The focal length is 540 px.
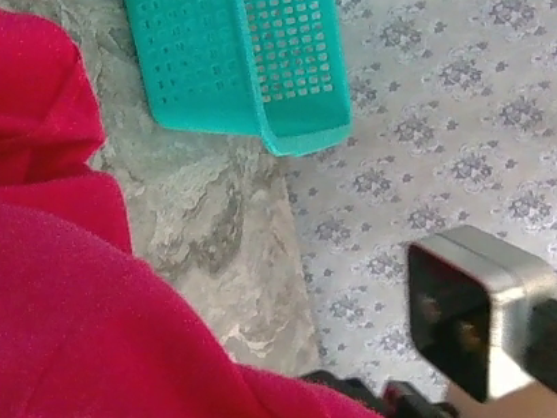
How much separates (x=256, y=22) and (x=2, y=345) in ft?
1.683

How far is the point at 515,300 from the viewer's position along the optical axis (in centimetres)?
13.7

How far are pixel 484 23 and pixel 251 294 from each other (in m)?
0.407

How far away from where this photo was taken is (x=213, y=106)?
0.391m

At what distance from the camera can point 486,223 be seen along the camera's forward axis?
0.654 metres

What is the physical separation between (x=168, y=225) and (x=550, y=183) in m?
0.455

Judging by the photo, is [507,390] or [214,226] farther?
[214,226]

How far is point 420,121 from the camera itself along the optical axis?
26.07 inches

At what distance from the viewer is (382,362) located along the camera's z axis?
2.454 ft

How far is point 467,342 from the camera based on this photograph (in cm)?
15.1

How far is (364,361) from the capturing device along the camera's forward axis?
75.8 cm

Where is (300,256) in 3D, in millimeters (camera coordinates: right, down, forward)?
(29, 62, 691)

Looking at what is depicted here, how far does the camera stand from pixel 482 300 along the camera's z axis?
141 mm

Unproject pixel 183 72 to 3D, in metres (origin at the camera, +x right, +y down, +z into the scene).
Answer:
(-0.067, -0.096, 0.398)

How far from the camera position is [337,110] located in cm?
58.3

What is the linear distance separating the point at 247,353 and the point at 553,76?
0.460 m

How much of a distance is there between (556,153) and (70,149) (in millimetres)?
559

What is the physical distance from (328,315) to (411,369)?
142 mm

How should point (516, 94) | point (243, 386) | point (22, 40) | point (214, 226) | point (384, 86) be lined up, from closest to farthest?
point (243, 386) → point (22, 40) → point (214, 226) → point (516, 94) → point (384, 86)

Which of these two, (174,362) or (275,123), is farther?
(275,123)

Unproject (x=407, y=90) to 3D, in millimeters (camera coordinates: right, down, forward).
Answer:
(160, -146, 661)

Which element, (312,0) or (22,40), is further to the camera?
(312,0)

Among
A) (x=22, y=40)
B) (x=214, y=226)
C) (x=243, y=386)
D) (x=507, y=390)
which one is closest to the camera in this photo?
(x=243, y=386)
